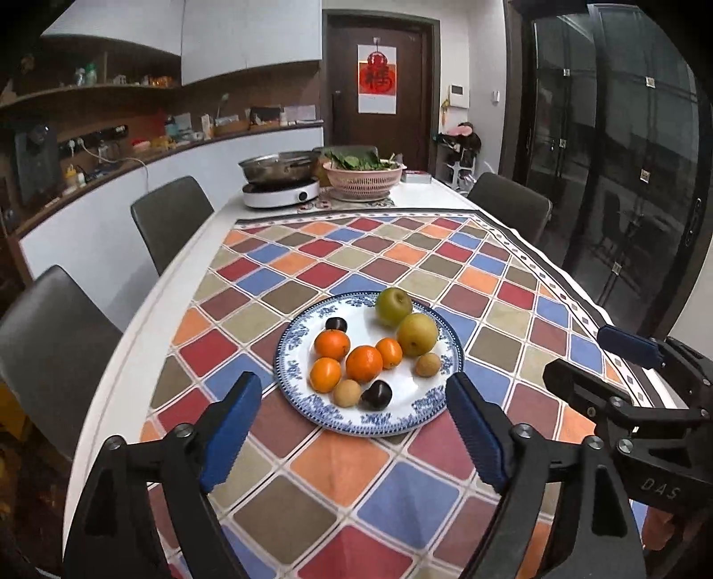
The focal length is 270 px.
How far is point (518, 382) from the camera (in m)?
0.28
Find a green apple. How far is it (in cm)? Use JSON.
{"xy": [392, 304], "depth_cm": 33.0}
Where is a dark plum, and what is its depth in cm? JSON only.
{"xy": [377, 397], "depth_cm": 24.8}
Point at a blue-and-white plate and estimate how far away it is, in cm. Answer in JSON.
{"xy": [417, 403], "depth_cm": 25.5}
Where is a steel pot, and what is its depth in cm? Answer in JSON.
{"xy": [295, 165], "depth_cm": 66.4}
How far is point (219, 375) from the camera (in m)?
0.29
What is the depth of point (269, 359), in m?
0.32
